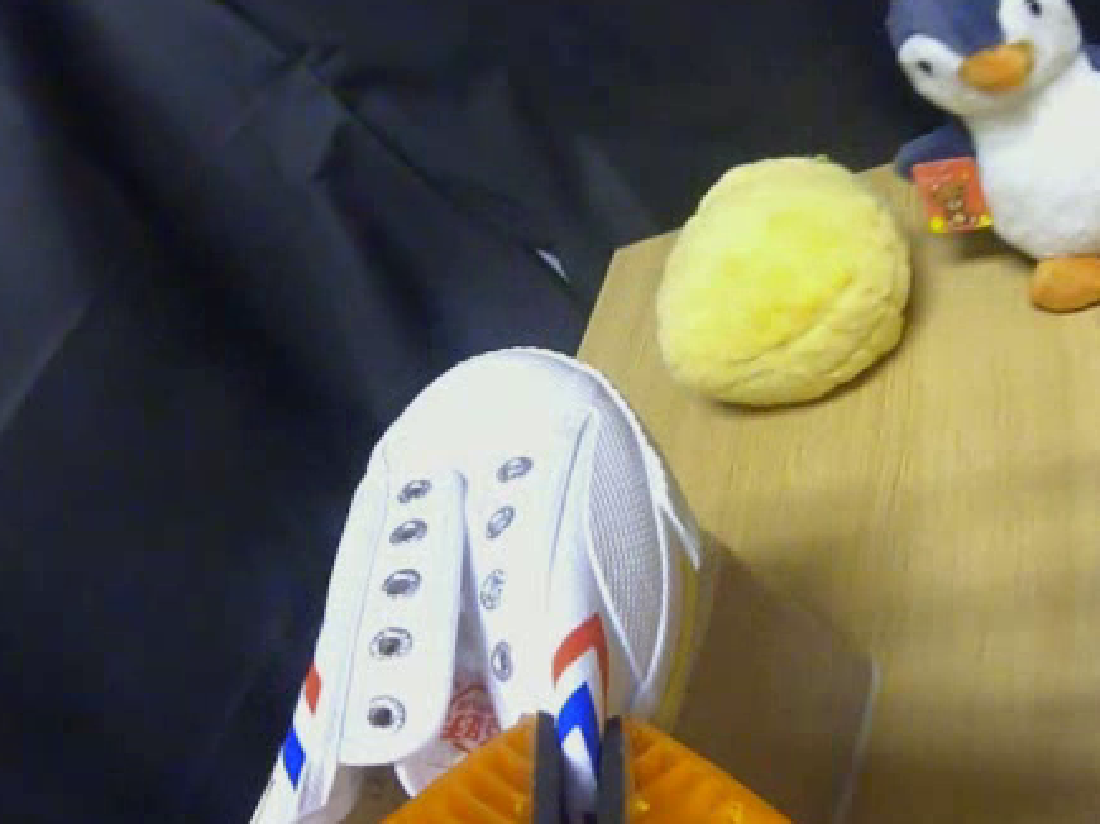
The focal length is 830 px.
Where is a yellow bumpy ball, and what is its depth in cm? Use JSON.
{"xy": [790, 256], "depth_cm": 43.2}
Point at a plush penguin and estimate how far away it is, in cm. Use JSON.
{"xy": [1048, 99], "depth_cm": 35.1}
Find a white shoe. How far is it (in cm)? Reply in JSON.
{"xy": [509, 597], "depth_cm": 15.9}
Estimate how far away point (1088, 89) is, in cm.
34.2
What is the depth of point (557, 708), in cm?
13.7
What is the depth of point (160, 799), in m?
0.67
